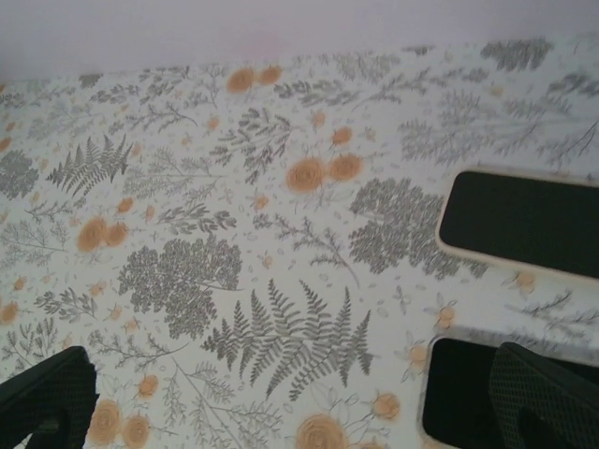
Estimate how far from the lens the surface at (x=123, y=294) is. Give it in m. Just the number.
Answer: 0.426
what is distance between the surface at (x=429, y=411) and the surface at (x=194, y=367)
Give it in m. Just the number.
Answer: 0.203
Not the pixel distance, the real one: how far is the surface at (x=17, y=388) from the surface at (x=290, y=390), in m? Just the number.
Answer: 0.275
